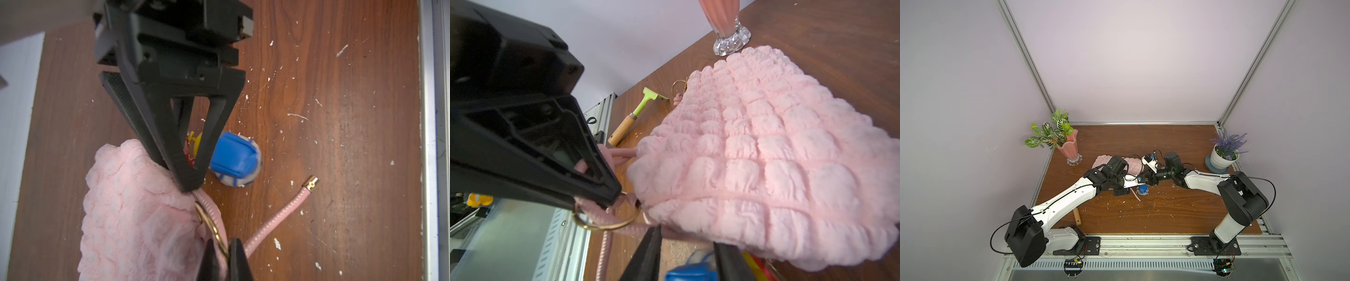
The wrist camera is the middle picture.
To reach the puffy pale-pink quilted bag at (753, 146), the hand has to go right.
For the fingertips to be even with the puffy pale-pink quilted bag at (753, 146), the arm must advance 2.8 centimeters.
